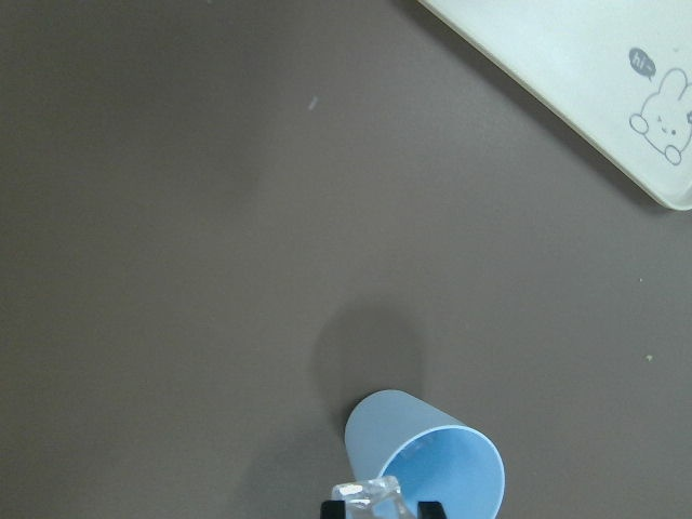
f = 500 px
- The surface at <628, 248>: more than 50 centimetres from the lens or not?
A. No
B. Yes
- A
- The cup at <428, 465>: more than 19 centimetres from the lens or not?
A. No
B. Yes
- B
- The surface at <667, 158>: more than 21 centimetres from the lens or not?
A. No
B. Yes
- B
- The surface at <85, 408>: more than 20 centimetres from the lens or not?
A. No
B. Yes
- B
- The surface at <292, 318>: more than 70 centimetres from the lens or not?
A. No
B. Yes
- A
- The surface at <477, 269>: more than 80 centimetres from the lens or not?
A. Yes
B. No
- B
